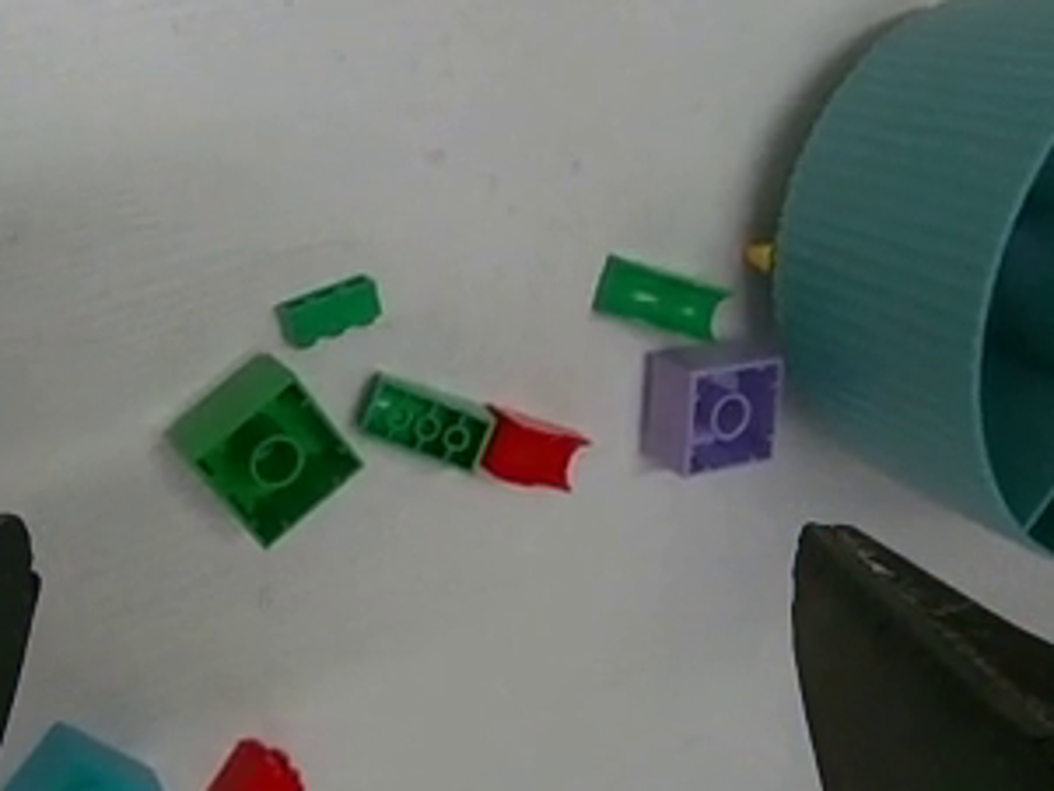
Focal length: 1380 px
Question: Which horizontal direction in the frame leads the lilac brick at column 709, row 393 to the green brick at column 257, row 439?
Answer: Left.

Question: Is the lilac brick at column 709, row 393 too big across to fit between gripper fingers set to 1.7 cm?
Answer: Yes.

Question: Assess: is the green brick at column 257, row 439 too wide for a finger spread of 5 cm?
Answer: No.

